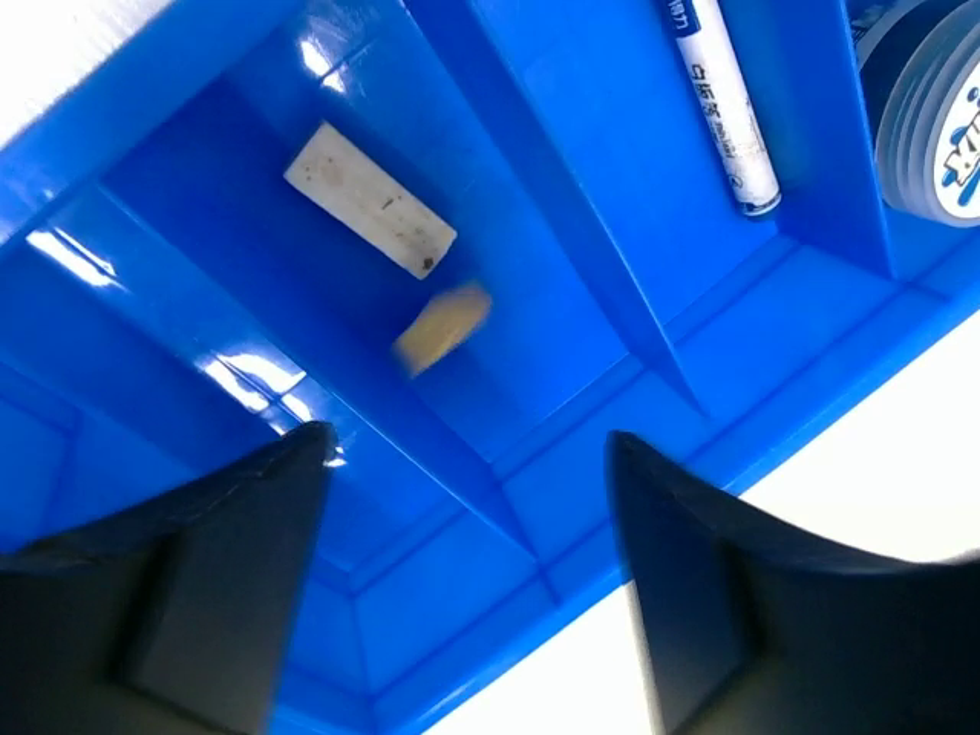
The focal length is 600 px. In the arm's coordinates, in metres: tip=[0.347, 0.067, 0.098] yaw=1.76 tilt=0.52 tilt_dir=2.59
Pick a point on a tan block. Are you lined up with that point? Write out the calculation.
Tan block: pixel (443, 328)
Where the gripper would land: (392, 317)
Error right in the picture ~ 0.014 m
Error up in the picture ~ 0.000 m
Picture right, in the arm's axes = (cos(yaw), sin(yaw)) = (cos(1.76), sin(1.76)) = (-0.188, 0.982)
Picture up, in the arm's axes = (-sin(yaw), cos(yaw)) = (-0.982, -0.188)
Move = error right * picture right + error up * picture up = 0.014 * (-0.188, 0.982) + 0.000 * (-0.982, -0.188) = (-0.003, 0.014) m
Target = tip + move = (0.347, 0.067) + (-0.003, 0.014) = (0.344, 0.081) m
Length of the move = sqrt((-0.003)**2 + 0.014**2) = 0.014 m
Lined up (within 0.02 m)? 0.014 < 0.02, so yes
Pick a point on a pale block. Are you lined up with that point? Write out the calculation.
Pale block: pixel (371, 201)
Where the gripper would land: (392, 317)
Error right in the picture ~ -0.007 m
Error up in the picture ~ 0.044 m
Picture right, in the arm's axes = (cos(yaw), sin(yaw)) = (cos(1.76), sin(1.76)) = (-0.188, 0.982)
Picture up, in the arm's axes = (-sin(yaw), cos(yaw)) = (-0.982, -0.188)
Move = error right * picture right + error up * picture up = -0.007 * (-0.188, 0.982) + 0.044 * (-0.982, -0.188) = (-0.042, -0.015) m
Target = tip + move = (0.347, 0.067) + (-0.042, -0.015) = (0.305, 0.052) m
Length of the move = sqrt((-0.042)**2 + (-0.015)**2) = 0.045 m
Lined up (within 0.02 m)? 0.045 >= 0.02, so no
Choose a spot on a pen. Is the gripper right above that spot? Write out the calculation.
Pen: pixel (721, 98)
Where the gripper would land: (392, 317)
Error right in the picture ~ 0.115 m
Error up in the picture ~ 0.071 m
Picture right, in the arm's axes = (cos(yaw), sin(yaw)) = (cos(1.76), sin(1.76)) = (-0.188, 0.982)
Picture up, in the arm's axes = (-sin(yaw), cos(yaw)) = (-0.982, -0.188)
Move = error right * picture right + error up * picture up = 0.115 * (-0.188, 0.982) + 0.071 * (-0.982, -0.188) = (-0.091, 0.100) m
Target = tip + move = (0.347, 0.067) + (-0.091, 0.100) = (0.256, 0.167) m
Length of the move = sqrt((-0.091)**2 + 0.100**2) = 0.135 m
Lined up (within 0.02 m)? 0.135 >= 0.02, so no
